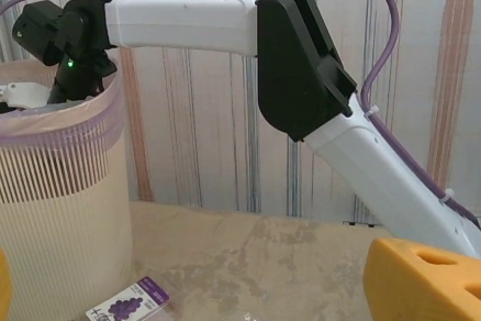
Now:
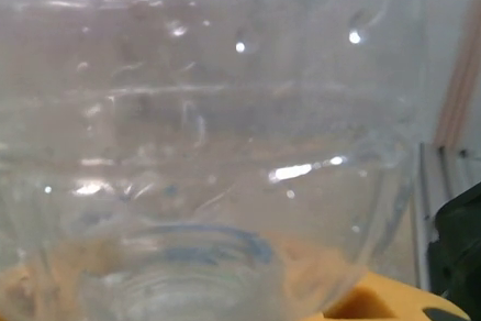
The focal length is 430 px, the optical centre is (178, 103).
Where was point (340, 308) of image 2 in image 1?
on the gripper
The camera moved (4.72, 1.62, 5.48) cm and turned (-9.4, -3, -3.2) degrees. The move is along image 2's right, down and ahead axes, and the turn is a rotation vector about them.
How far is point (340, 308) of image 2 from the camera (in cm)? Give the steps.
In image 1: it moves with the camera, so can't triangulate
Depth ≈ 6.5 cm
